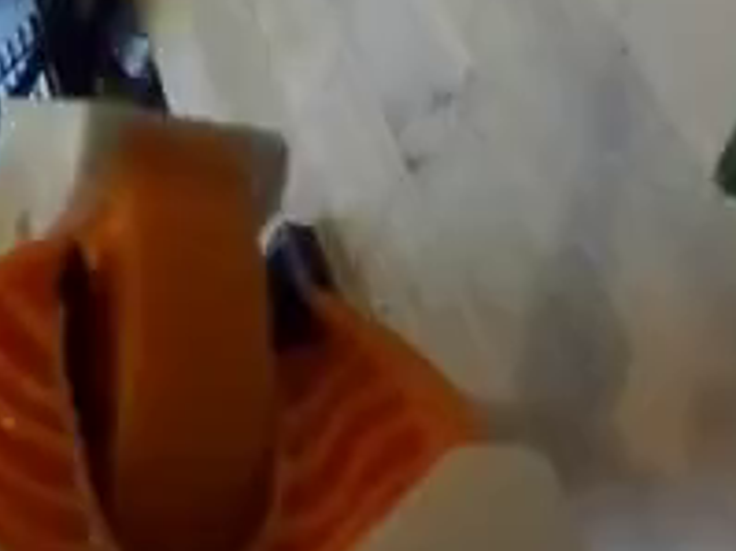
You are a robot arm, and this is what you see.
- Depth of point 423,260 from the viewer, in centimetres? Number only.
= 46.3
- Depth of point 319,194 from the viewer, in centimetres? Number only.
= 53.3
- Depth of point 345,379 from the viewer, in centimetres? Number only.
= 17.4
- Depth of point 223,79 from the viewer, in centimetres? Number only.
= 62.6
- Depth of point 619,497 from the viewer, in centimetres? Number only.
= 37.1
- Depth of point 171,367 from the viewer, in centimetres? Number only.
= 17.2
